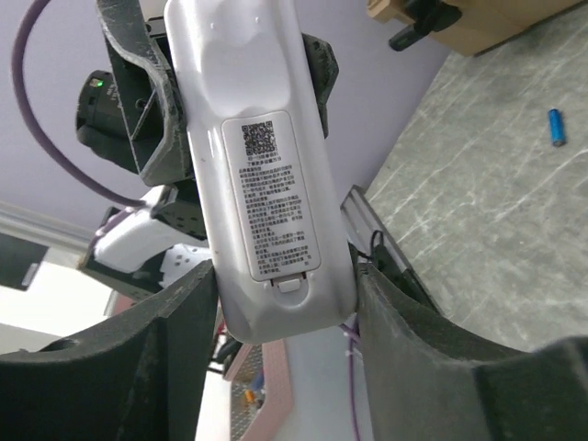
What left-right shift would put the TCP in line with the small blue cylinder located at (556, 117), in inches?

About 10.5in to the right.

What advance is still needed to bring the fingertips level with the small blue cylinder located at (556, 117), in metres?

About 0.263m, forward only.

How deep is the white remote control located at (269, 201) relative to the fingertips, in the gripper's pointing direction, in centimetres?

That'd be 0.9cm.

